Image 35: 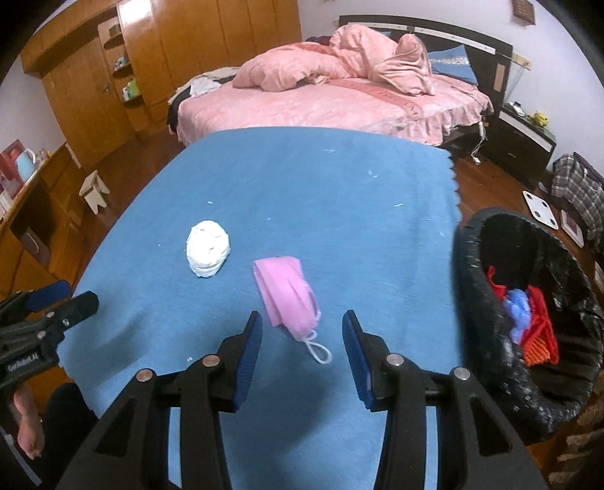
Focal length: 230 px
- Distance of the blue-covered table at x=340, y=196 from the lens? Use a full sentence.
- The photo places the blue-covered table at x=340, y=196 at a depth of 0.306 m.
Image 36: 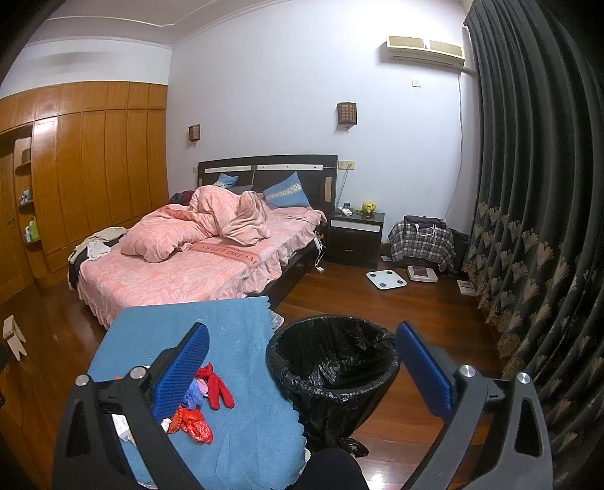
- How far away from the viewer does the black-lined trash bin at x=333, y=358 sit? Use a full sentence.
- The range from the camera to the black-lined trash bin at x=333, y=358 is 0.695 m.
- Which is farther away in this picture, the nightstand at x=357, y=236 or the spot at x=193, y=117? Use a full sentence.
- Of the two, the nightstand at x=357, y=236 and the spot at x=193, y=117, the farther is the spot at x=193, y=117.
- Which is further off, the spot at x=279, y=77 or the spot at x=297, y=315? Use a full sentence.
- Of the two, the spot at x=279, y=77 and the spot at x=297, y=315, the farther is the spot at x=279, y=77.
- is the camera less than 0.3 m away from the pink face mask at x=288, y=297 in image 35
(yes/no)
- yes
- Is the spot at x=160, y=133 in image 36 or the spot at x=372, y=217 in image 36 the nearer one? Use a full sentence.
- Of the spot at x=160, y=133 in image 36 and the spot at x=372, y=217 in image 36, nearest the camera position is the spot at x=372, y=217 in image 36.
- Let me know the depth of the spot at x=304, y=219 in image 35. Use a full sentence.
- The distance between the lens and the spot at x=304, y=219 in image 35 is 0.285 m.
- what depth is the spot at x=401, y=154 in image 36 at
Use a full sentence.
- The camera sees the spot at x=401, y=154 in image 36 at a depth of 1.987 m.
